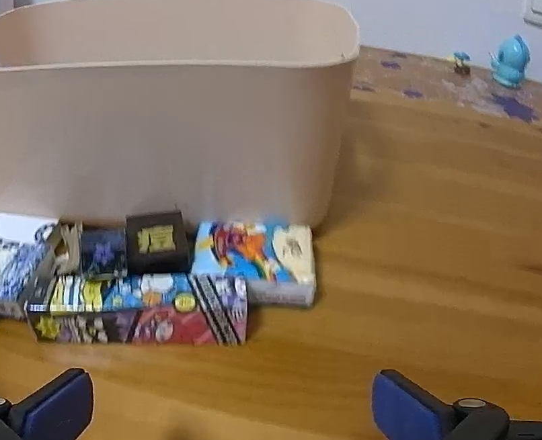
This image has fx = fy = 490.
Point (342, 205) closer than 20 centimetres to the lens?
A. No
B. Yes
A

Point (144, 88) closer than 16 centimetres to the lens?
A. No
B. Yes
A

Point (64, 89) closer than 31 centimetres to the lens?
A. No
B. Yes
B

Point (85, 357) closer than 10 centimetres to the lens?
A. Yes
B. No
B

Point (42, 143) closer than 20 centimetres to the lens?
A. No
B. Yes
A

Point (403, 97) closer than 40 centimetres to the lens?
A. Yes
B. No
B

